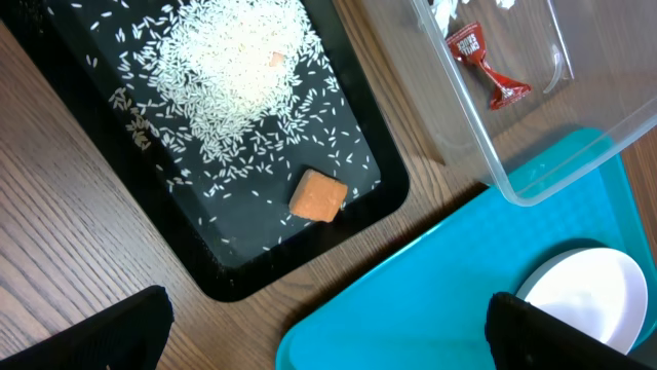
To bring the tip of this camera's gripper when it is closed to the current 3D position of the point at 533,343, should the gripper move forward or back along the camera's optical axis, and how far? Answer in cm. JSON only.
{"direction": "back", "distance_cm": 2.0}

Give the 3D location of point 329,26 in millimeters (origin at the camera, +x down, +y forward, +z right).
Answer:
(-122, 253, -1)

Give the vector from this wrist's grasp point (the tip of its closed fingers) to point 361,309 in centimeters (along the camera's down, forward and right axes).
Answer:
(9.0, 23.7, 3.3)

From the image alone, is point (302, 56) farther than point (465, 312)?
No

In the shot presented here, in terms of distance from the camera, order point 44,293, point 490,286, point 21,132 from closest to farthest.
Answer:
point 21,132 → point 44,293 → point 490,286

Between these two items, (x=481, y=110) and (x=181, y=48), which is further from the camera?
(x=481, y=110)

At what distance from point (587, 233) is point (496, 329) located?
37.5 centimetres

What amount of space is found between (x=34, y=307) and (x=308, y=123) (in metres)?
0.27

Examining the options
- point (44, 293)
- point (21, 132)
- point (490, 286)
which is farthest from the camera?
point (490, 286)

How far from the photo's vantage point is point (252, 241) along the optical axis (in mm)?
293

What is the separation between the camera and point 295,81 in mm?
272

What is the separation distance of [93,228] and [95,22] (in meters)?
0.16

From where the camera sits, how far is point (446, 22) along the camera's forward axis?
0.27m

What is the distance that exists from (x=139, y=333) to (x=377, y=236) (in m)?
0.26

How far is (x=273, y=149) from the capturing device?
0.28m

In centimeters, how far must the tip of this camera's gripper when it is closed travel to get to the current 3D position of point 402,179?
19.7

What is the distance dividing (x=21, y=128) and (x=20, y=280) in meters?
0.12

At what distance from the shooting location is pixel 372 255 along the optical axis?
0.33 m

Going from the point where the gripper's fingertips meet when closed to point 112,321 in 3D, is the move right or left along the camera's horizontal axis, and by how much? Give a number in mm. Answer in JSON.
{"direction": "left", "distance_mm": 46}

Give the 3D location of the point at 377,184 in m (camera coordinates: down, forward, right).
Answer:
(-0.002, 0.307, 0.043)

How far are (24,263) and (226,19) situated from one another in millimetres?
248

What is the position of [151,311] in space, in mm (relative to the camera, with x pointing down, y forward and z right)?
(32, 85, -46)

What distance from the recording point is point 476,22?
0.28 m

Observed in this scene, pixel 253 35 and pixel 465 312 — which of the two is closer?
pixel 253 35

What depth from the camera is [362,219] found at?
0.938 feet

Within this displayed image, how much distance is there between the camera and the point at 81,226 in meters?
0.26

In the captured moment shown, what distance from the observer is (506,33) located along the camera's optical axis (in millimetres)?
305
